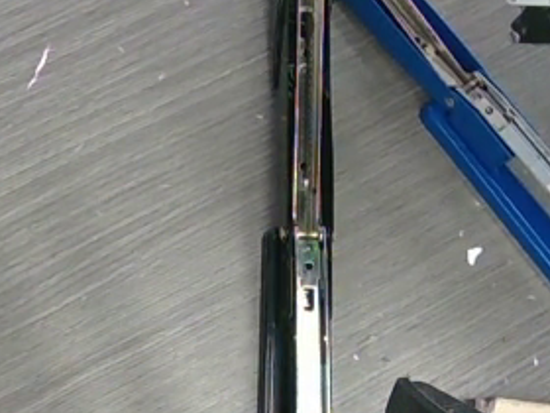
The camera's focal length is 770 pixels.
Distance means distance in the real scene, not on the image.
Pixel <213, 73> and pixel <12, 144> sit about 10.8 centimetres from each other.
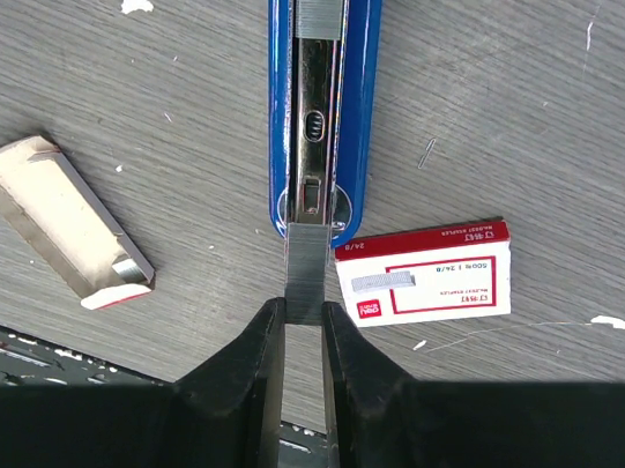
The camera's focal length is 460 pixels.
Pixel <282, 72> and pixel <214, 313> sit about 12.9 centimetres from each other.
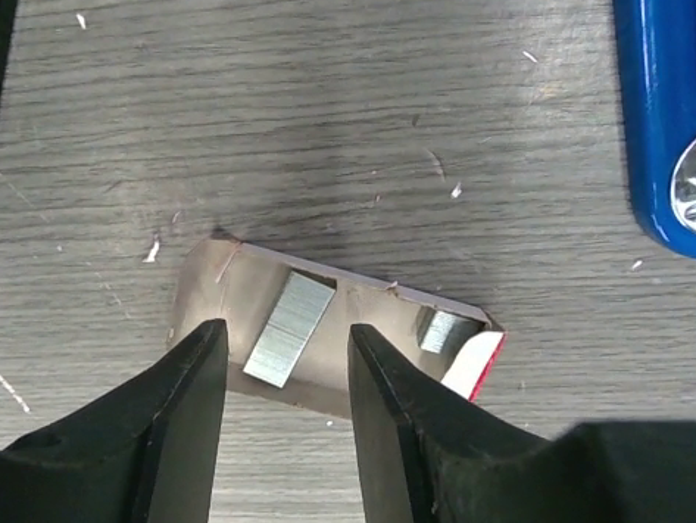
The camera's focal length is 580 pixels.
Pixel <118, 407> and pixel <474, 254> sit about 9.5 centimetres from each other.
